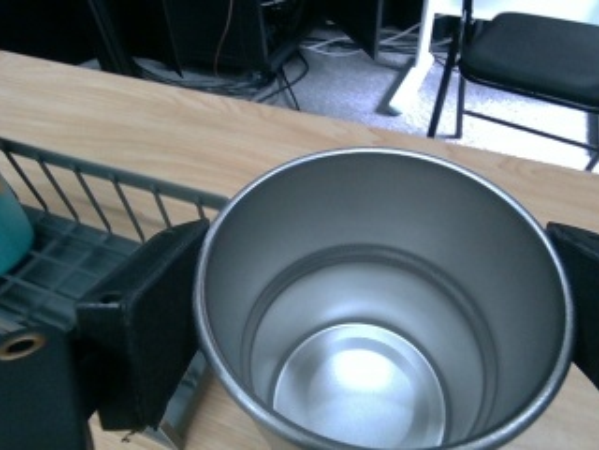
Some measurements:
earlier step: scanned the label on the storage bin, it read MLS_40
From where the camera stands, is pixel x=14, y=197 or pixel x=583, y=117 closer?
pixel x=14, y=197
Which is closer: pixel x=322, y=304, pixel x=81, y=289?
pixel x=322, y=304
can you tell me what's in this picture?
a black gripper is around an empty metal cup above a wooden table, with a wire basket on the left and a black folding chair and some cables in the background.
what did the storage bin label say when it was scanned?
it read MLS_40
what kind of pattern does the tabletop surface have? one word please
woodgrain
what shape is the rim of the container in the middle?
round, like a circle
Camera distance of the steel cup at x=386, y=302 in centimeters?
about 12.7 centimetres
